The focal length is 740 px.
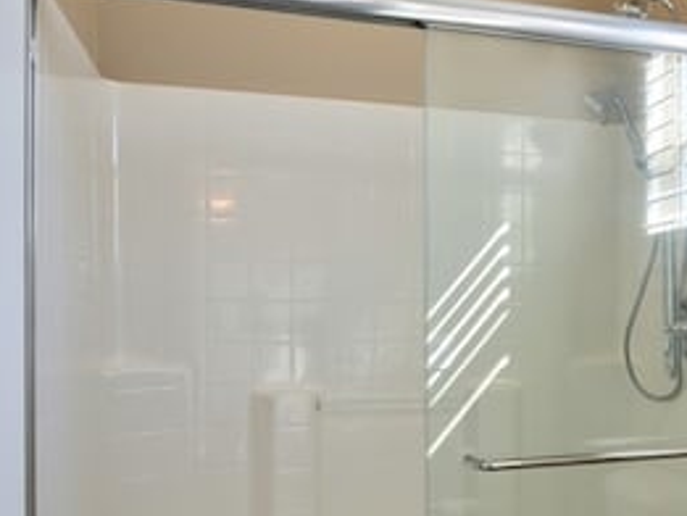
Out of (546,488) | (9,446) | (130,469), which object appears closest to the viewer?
(9,446)

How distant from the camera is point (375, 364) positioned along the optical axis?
6.94 feet

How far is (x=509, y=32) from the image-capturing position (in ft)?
4.47

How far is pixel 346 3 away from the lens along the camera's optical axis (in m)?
1.29

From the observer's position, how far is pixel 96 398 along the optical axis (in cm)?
191

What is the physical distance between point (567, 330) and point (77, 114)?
1.14 m

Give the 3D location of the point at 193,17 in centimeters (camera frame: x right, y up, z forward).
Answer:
(-35, 61, 215)

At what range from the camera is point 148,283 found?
6.79 feet

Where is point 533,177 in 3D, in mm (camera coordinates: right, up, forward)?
(384, 163, 1458)

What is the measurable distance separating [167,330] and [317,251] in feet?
1.40

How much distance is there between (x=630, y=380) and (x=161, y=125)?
1346 mm

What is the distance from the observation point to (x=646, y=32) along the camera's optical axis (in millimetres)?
1369

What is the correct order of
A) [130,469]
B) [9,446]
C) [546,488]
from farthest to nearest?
[130,469] > [546,488] > [9,446]

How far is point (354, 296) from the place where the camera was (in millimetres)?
2128

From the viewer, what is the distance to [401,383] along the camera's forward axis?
2.11 metres

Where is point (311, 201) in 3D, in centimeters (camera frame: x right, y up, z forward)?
(-6, 15, 213)

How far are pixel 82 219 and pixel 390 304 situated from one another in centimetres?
77

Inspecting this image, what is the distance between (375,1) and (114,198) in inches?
39.9

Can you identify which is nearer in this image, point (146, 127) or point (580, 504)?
point (580, 504)

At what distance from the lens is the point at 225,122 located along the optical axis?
2126 mm

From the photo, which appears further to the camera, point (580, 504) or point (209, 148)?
point (209, 148)

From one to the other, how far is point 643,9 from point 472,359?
3.34 feet

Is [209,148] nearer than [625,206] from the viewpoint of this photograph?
No
